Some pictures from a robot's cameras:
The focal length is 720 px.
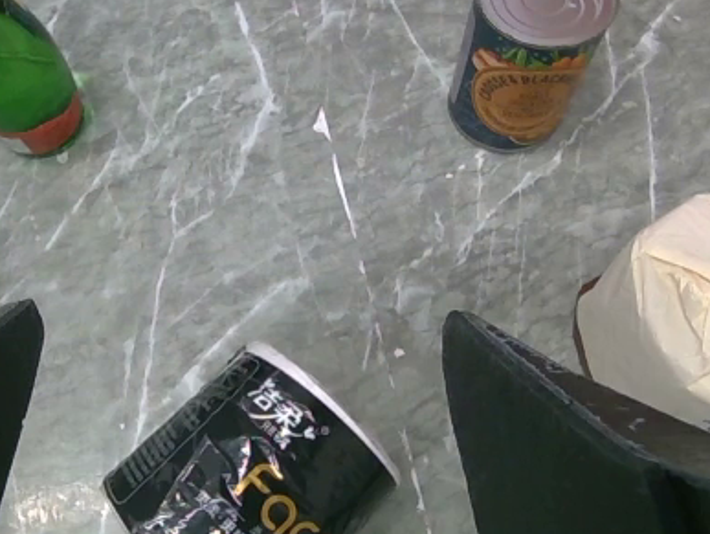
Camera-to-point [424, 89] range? around 49.2 cm
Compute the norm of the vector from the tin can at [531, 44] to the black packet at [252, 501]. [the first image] around 26.3 cm
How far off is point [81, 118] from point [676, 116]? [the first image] around 39.3 cm
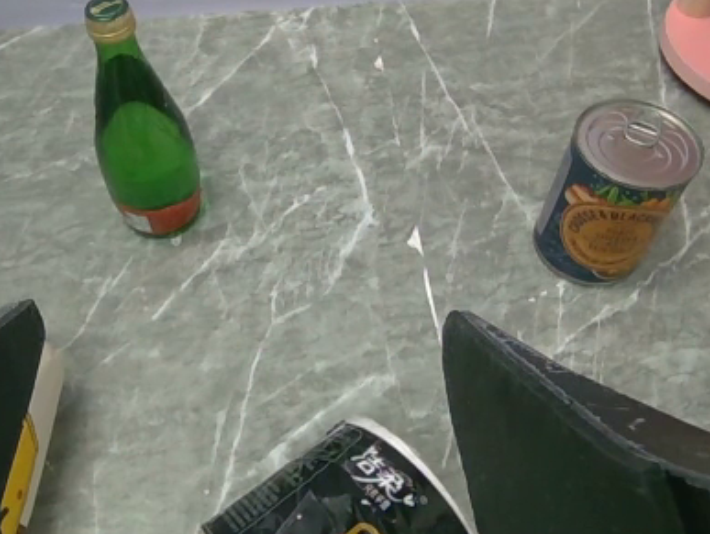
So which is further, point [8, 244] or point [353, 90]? point [353, 90]
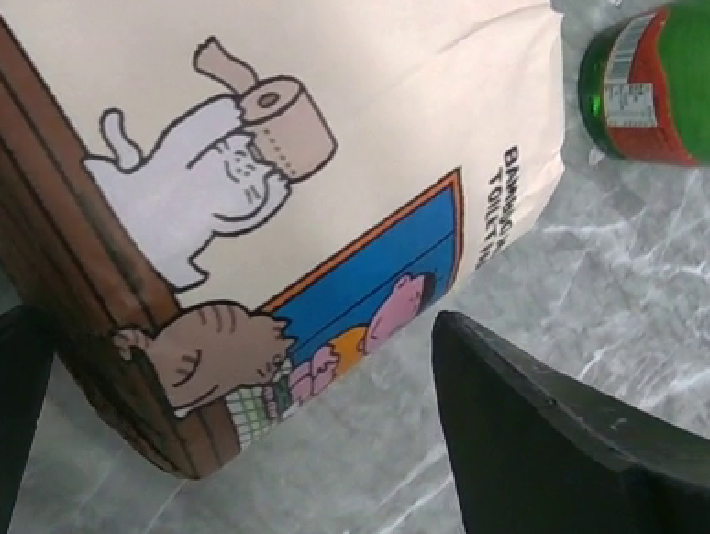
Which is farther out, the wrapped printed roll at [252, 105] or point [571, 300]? point [571, 300]
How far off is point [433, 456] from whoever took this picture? around 28.0 cm
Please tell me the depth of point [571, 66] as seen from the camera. around 30.8 cm
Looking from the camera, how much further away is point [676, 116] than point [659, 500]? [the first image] around 41.8 cm
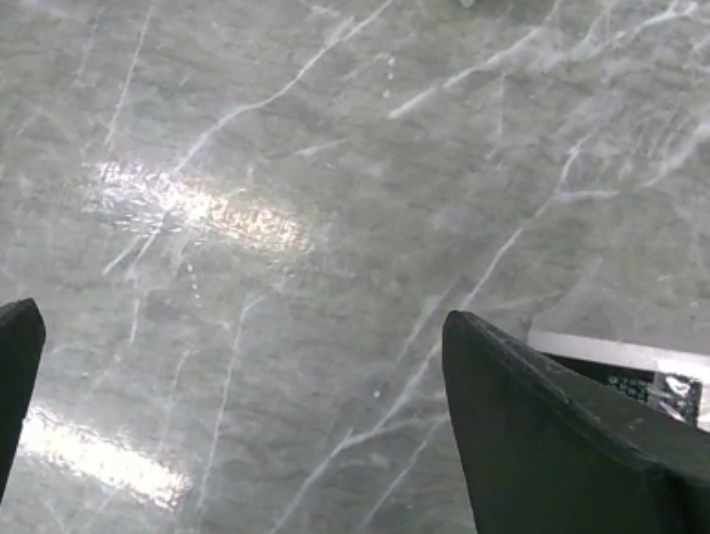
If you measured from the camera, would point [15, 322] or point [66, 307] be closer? point [15, 322]
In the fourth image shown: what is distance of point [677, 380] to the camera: around 24.2 cm
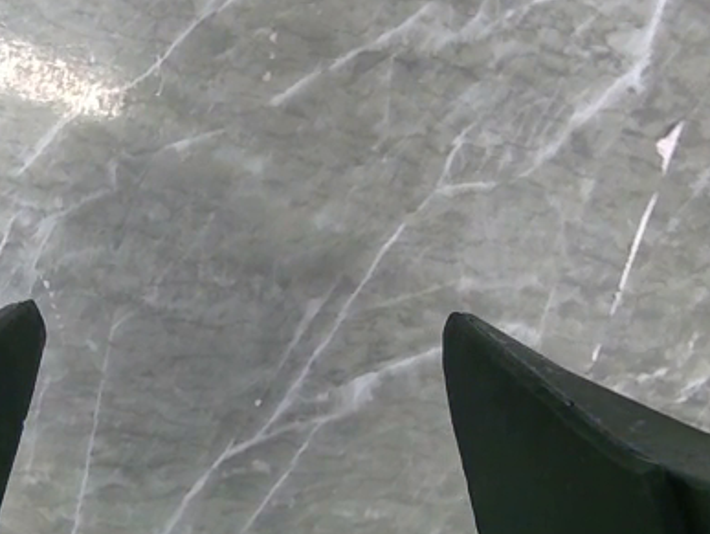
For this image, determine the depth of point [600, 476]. around 8.3 cm
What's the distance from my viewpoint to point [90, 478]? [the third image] around 20.4 cm
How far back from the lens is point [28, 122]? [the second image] around 58.7 cm
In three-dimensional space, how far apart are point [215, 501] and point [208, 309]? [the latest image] around 8.5 cm
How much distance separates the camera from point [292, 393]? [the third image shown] around 12.8 cm
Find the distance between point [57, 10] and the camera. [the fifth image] around 25.4 cm
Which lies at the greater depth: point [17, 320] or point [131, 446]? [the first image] point [131, 446]
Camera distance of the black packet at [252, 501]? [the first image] around 29.7 cm
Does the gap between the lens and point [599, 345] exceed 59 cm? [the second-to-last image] no
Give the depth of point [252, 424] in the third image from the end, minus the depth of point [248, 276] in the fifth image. -17.2 cm
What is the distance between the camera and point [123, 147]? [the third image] around 9.9 cm
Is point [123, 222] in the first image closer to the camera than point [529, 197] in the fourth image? no
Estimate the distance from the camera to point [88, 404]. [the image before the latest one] around 31.3 cm
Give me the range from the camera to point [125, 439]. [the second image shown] around 43.9 cm
